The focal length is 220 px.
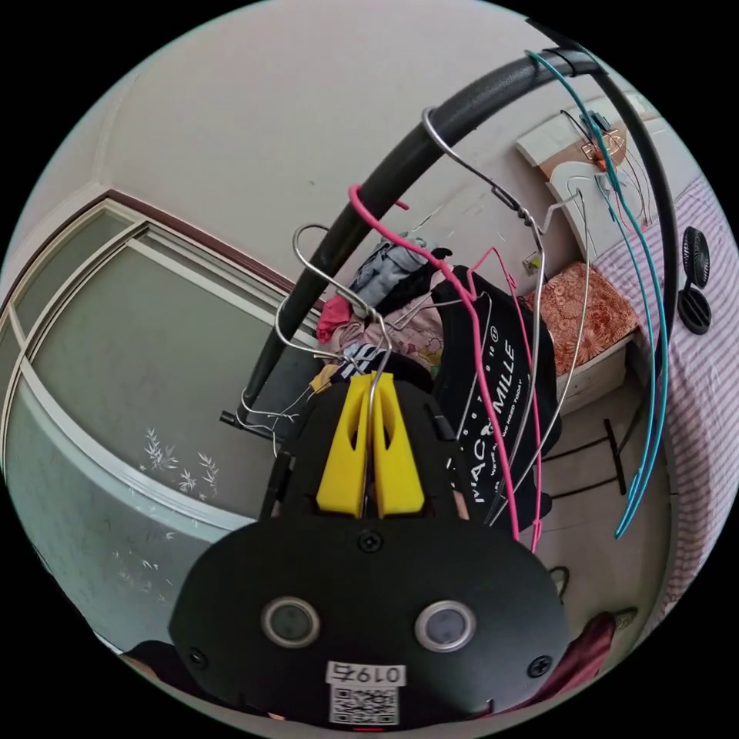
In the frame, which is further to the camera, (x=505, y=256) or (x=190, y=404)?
(x=505, y=256)

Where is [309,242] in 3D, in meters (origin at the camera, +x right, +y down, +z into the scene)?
(-0.255, -0.550, 0.784)

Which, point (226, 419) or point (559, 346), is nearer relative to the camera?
point (226, 419)

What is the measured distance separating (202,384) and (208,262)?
1.899 ft

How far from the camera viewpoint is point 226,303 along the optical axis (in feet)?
2.522

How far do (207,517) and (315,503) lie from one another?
72.8 centimetres

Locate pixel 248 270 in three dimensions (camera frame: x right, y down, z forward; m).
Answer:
(-0.561, -0.475, 0.827)

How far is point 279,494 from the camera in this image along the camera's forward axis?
60 millimetres

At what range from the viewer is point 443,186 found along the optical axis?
21.19 inches

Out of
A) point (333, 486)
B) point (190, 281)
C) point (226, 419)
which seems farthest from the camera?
point (190, 281)

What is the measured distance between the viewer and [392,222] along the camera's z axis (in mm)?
654

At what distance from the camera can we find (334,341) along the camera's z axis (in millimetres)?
792

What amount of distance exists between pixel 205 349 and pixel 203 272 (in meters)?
0.388

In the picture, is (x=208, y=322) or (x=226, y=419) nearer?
(x=226, y=419)

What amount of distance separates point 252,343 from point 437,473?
35.45 inches

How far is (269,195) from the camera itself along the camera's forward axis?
24.19 inches

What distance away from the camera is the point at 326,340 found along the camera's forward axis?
32.36 inches

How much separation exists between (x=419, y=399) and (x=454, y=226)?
2.708 feet

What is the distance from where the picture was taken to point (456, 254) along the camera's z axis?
72.9cm

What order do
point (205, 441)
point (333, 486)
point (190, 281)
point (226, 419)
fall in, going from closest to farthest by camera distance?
point (333, 486) → point (226, 419) → point (205, 441) → point (190, 281)

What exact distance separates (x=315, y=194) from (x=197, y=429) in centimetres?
92.7

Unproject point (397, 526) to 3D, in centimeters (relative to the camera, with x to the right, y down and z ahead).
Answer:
(0.7, 3.9, 4.7)

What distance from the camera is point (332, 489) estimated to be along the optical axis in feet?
0.203
